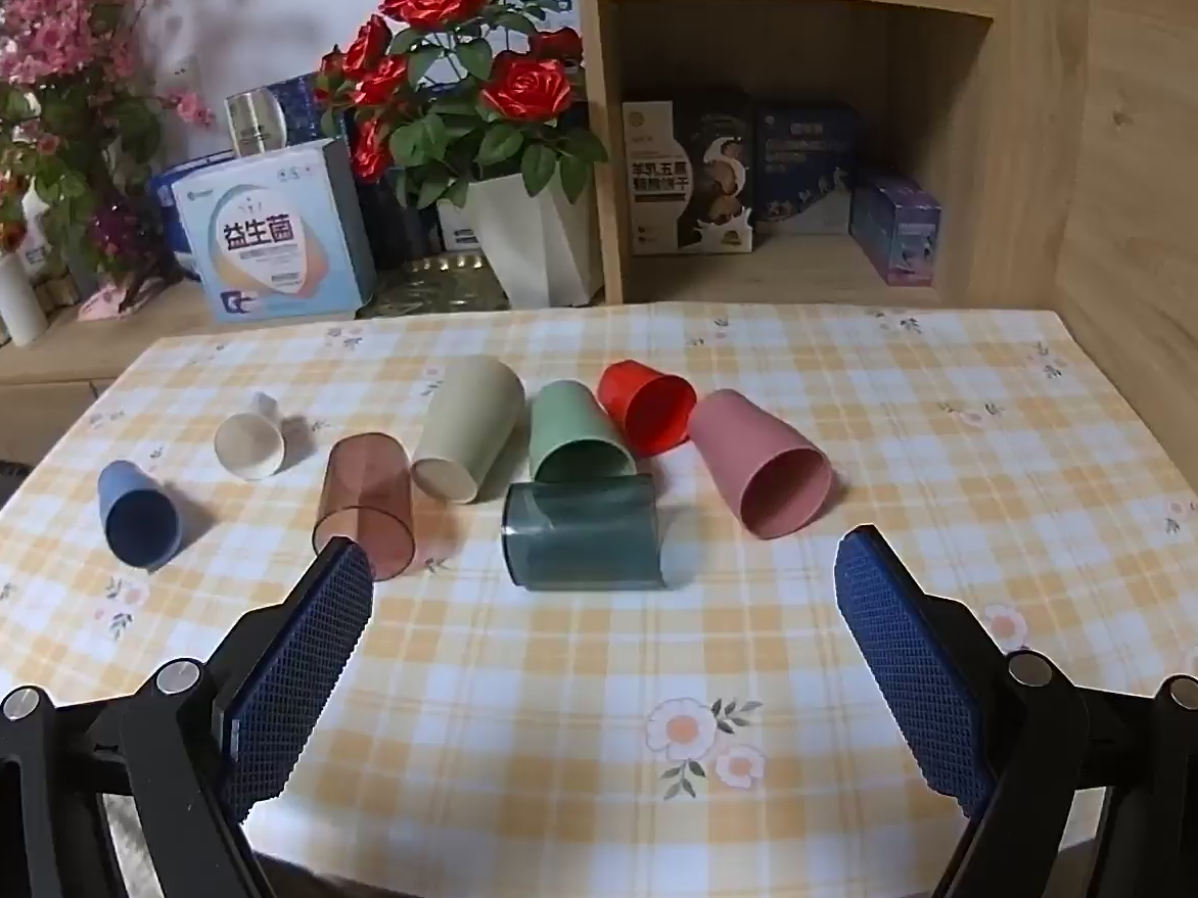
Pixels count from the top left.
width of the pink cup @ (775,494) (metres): 0.063
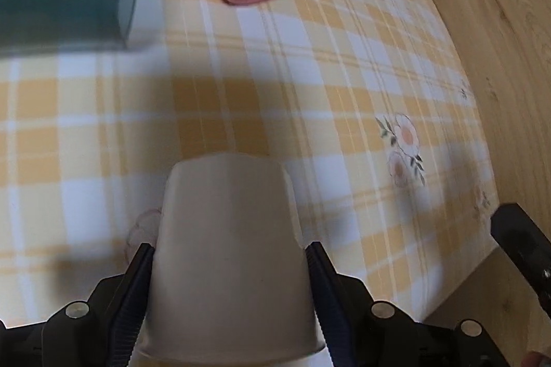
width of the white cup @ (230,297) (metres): 0.050
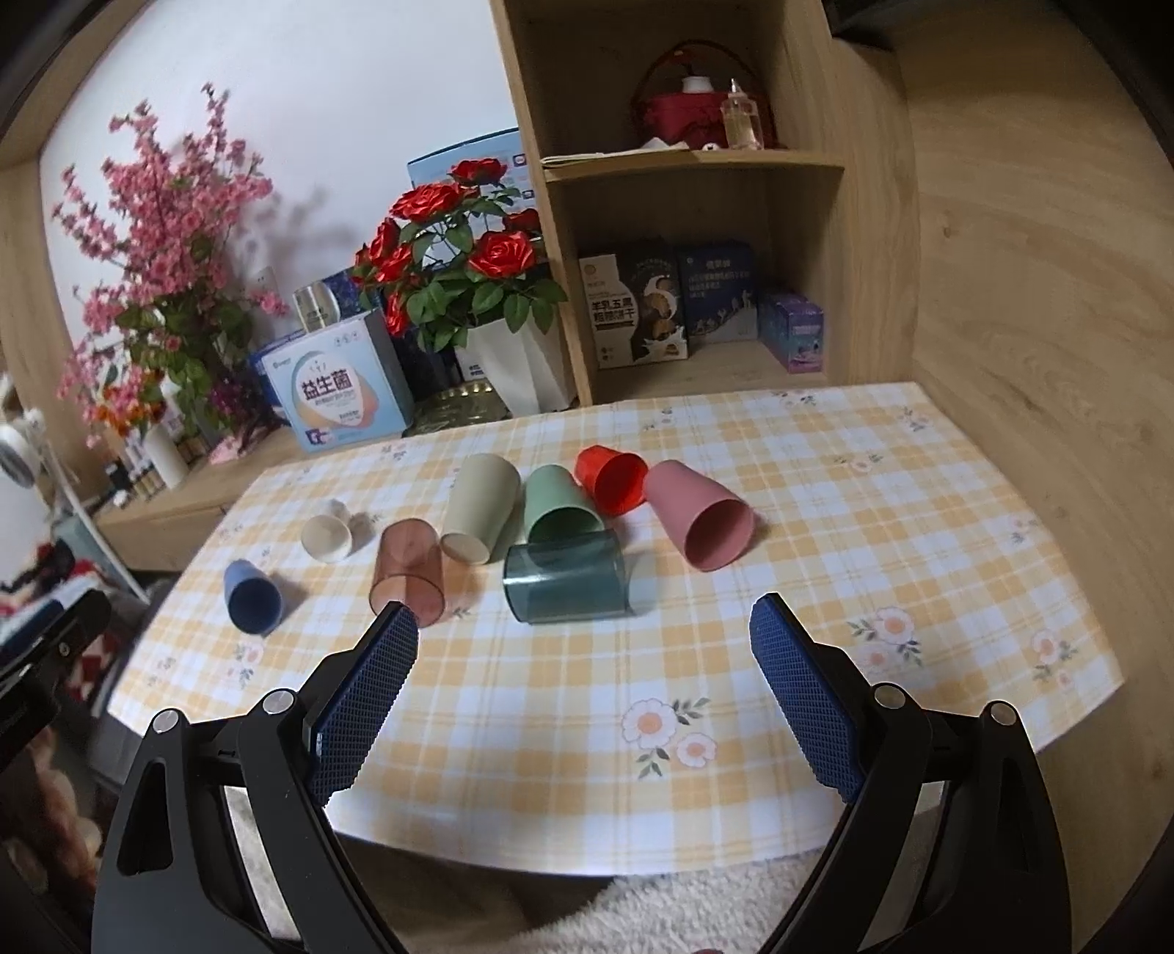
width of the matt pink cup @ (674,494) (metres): 0.062
